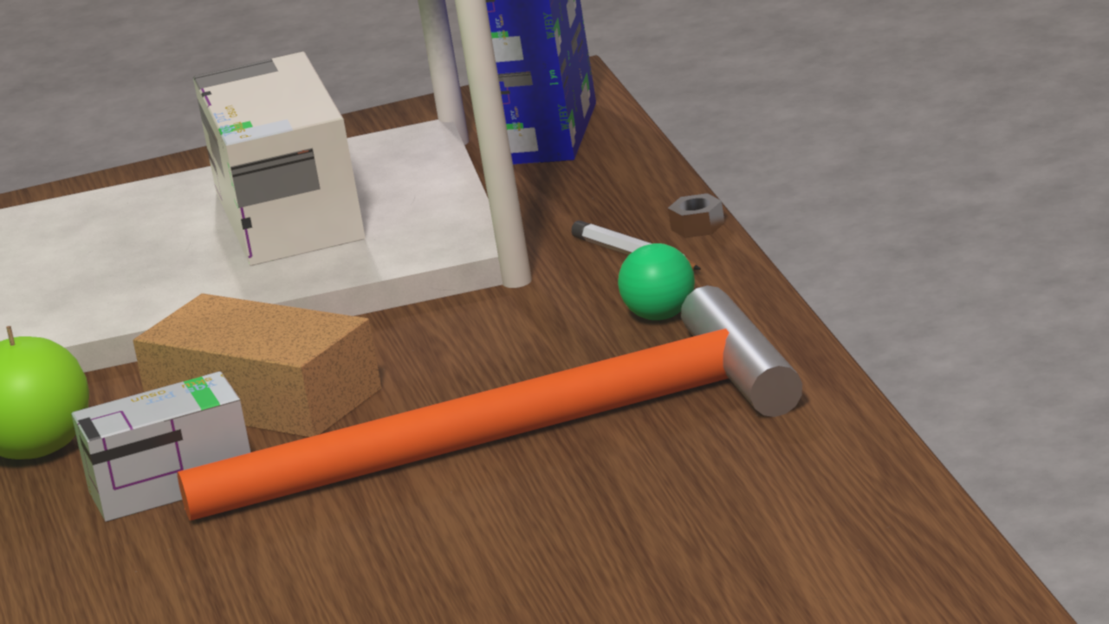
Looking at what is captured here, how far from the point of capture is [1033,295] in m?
3.859

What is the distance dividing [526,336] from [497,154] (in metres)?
0.101

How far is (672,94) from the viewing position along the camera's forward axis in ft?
14.803

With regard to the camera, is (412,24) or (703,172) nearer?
(703,172)

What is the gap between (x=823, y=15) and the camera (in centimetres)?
468.0

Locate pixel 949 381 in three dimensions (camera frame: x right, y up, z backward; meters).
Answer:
(0.385, -0.068, -3.710)

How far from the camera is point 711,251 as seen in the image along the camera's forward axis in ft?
6.724

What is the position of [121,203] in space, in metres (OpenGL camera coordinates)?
(-0.250, 0.063, -2.196)

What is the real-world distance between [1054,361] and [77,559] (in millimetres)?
2019

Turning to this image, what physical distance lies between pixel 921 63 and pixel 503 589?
110.82 inches

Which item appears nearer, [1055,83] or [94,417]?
[94,417]

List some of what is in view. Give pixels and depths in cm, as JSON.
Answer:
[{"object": "ball", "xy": [656, 281], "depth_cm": 195.5}, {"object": "nut", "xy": [696, 215], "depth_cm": 206.6}]

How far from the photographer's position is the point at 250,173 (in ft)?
6.766

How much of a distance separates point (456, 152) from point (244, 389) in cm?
31.2

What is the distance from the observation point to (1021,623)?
164.2cm

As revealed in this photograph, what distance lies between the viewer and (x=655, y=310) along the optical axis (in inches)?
77.26

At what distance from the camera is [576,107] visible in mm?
2212

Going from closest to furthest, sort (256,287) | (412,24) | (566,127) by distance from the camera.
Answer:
(256,287) → (566,127) → (412,24)
